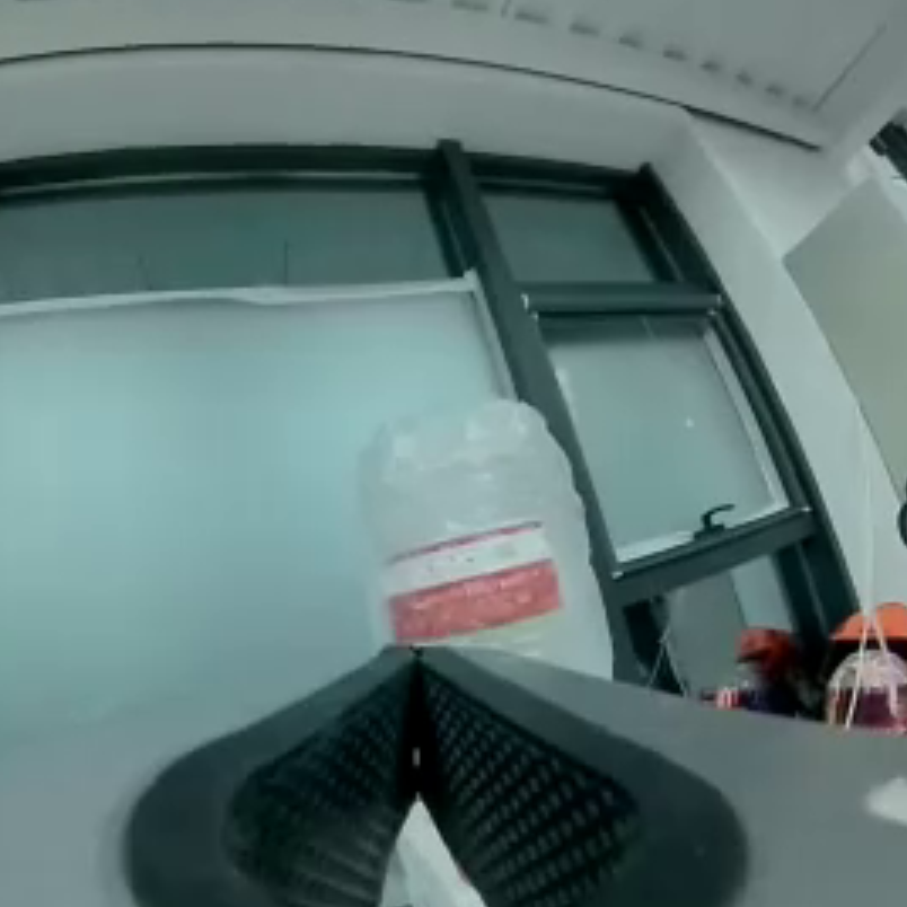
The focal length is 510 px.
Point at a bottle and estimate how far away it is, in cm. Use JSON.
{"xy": [472, 533], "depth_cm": 52.5}
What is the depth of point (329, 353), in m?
1.344
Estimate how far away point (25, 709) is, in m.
0.831
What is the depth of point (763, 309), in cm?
152.9
